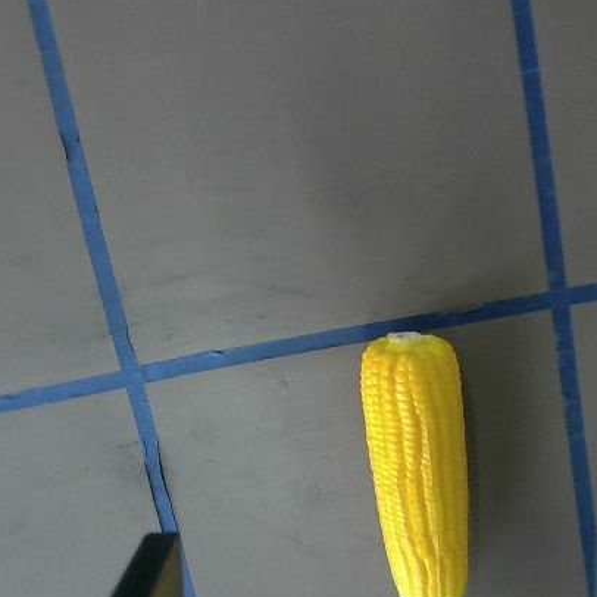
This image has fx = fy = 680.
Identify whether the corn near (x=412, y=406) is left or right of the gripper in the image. right
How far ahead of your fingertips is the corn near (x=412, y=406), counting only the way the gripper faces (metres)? 0.175 metres
